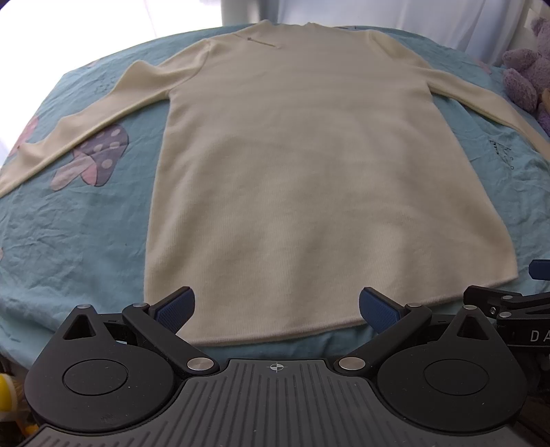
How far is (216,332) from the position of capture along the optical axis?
191 millimetres

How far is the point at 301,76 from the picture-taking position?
342 millimetres

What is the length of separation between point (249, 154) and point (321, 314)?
0.590 ft

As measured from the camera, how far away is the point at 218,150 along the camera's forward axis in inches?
10.76

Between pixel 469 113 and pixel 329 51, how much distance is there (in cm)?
27.2

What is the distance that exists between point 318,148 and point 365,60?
0.867ft

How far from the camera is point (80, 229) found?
24.2cm

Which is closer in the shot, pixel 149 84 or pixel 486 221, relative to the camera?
pixel 486 221

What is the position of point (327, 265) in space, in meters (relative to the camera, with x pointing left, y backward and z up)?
(-0.044, -0.215, -0.031)

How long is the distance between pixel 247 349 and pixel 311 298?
6.7 centimetres

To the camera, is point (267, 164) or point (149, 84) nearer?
point (267, 164)

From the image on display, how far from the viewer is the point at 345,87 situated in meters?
0.327

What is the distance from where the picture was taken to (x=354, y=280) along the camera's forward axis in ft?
0.683

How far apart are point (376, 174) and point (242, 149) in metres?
0.146

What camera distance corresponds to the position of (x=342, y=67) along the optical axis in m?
0.355

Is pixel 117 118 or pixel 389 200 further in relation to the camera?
pixel 117 118

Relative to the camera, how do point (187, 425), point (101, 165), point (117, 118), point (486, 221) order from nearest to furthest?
point (187, 425) < point (486, 221) < point (101, 165) < point (117, 118)

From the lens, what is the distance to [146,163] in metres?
0.281

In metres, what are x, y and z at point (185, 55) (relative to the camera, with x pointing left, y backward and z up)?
(0.176, -0.394, 0.337)

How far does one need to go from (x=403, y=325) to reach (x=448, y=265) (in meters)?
0.174

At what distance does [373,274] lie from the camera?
20.7 centimetres

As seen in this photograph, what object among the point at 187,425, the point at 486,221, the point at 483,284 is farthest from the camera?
the point at 486,221

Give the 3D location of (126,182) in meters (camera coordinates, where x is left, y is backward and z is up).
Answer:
(0.180, -0.270, 0.057)
